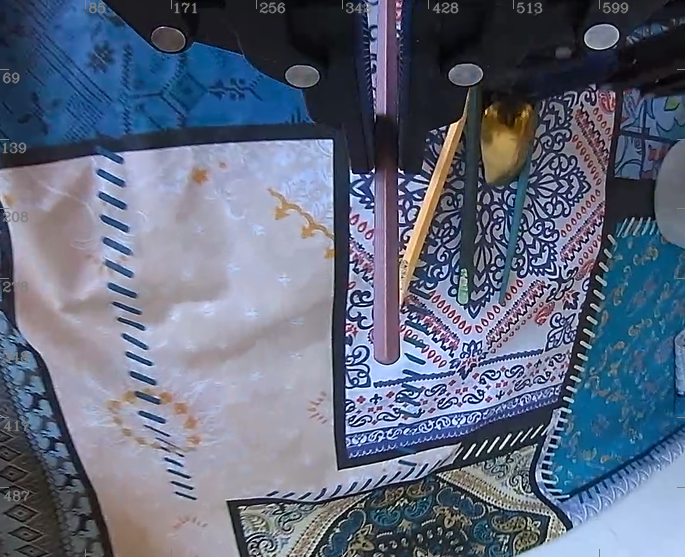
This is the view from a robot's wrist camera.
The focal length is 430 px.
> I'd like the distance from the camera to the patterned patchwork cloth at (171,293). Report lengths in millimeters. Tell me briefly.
It's roughly 192 millimeters from the lens.
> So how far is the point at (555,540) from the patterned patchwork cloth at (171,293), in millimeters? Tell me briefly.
Somewhere around 335 millimeters.
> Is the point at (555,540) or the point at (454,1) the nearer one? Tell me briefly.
I'd say the point at (454,1).
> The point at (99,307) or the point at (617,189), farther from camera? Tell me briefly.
The point at (617,189) is farther.
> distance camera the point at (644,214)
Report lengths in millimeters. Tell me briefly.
Maybe 247 millimeters.
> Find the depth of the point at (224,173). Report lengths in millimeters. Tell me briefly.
Depth: 179 millimeters.
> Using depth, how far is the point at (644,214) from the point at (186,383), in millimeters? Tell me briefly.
Roughly 310 millimeters in a straight line.
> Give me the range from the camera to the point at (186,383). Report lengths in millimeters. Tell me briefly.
Roughly 209 millimeters from the viewpoint.
